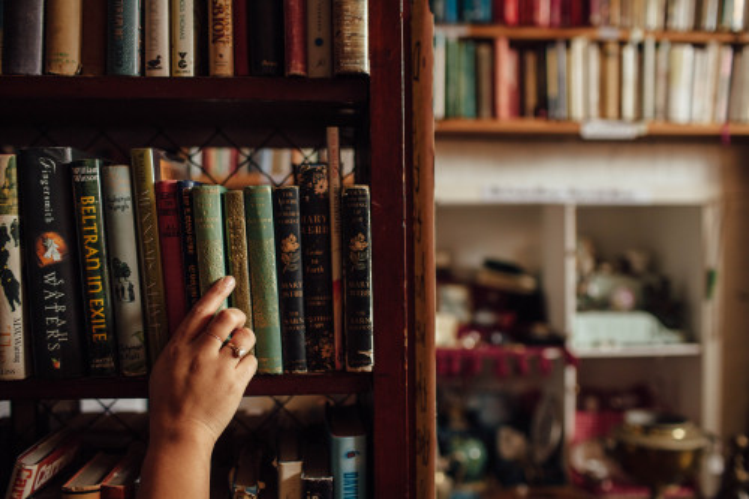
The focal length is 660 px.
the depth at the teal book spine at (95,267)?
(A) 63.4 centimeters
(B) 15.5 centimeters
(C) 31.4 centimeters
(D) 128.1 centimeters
A
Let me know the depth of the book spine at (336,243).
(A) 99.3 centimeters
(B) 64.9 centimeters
B
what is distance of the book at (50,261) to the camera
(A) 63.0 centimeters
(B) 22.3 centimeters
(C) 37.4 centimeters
A
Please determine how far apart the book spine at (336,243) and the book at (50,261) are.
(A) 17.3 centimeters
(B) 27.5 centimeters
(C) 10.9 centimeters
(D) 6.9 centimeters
B
